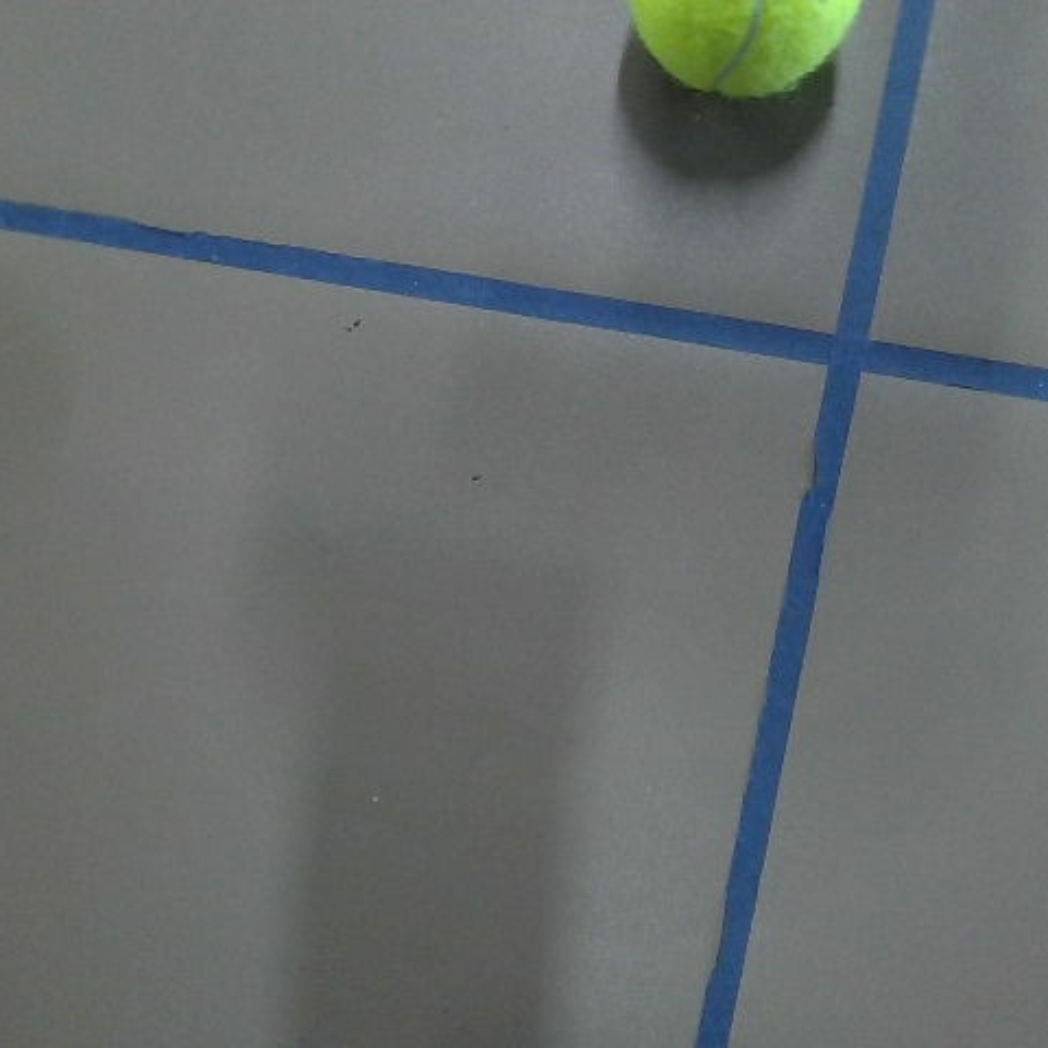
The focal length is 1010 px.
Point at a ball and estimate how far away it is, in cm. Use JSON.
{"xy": [741, 49], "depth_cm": 27.4}
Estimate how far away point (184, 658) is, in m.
0.344
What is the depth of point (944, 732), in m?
0.317
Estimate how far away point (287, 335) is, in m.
0.338
